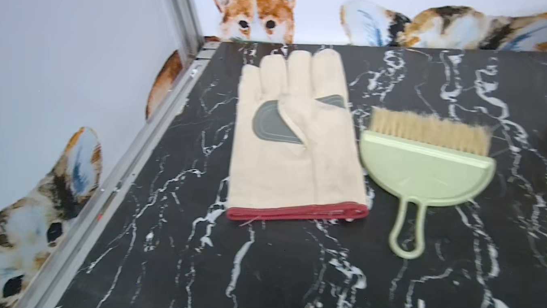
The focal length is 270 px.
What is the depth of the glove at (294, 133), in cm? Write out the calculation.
Actual size ≈ 13.1 cm
Edge pixels: (234, 135), (354, 133)
Apparent size = sqrt((354 - 234)^2 + (135 - 133)^2) = 120 px
Depth = focal length * actual size / apparent size = 270 * 13.1 / 120 = 29.5 cm
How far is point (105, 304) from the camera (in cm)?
23.1
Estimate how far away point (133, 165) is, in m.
0.321
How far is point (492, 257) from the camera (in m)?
0.215
